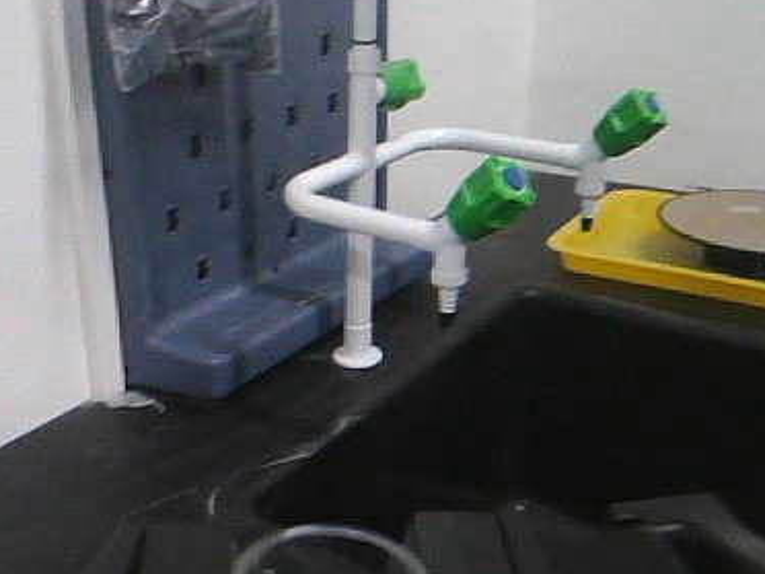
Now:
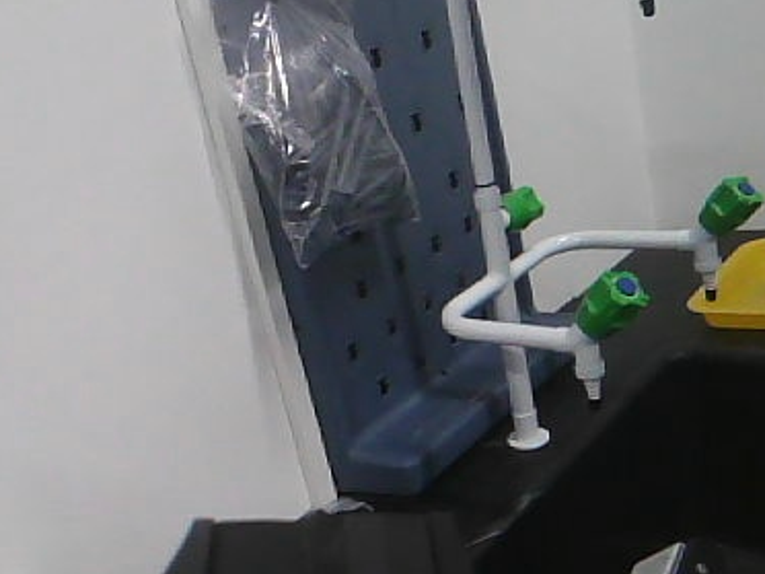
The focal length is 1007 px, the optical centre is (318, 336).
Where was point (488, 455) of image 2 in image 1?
[308, 368]
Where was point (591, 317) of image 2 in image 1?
[465, 210]
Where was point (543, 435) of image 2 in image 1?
[375, 354]
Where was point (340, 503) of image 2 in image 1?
[126, 397]
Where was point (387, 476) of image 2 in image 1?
[189, 373]
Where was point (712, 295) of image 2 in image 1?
[587, 224]
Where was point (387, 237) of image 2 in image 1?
[237, 89]
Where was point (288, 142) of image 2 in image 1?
out of view
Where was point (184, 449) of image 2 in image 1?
out of view
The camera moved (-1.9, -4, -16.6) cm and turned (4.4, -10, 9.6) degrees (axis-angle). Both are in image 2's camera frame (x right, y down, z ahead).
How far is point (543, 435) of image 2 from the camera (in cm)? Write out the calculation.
Same point in image 1: (375, 354)
Lens distortion: small
Corrected for the turn = (375, 354) rotated by (-4.4, 10, -9.6) degrees = (564, 408)
Shift in y = 408 - 435 = -27 px
Pixels from centre = 408 - 336 = 72 px
Depth = (focal length * move down - pixels from centre * move ahead) / shift = (1007 * (-4) - 72 * (-16.6)) / (-27) = (-4028 - (-1195.2)) / (-27) = -2832.8 / (-27) = 104.9 cm
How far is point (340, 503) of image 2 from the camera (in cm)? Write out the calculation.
Same point in image 1: (126, 397)
Lens distortion: small
Corrected for the turn = (126, 397) rotated by (-4.4, 10, -9.6) degrees = (322, 490)
Shift in x = 322 - 340 = -18 px
Pixels from centre = 322 - 318 = 4 px
Depth = (focal length * move right - pixels from centre * move ahead) / shift = (1007 * (-1.9) - 4 * (-16.6)) / (-18) = (-1913.3 - (-66.4)) / (-18) = -1846.9 / (-18) = 102.6 cm
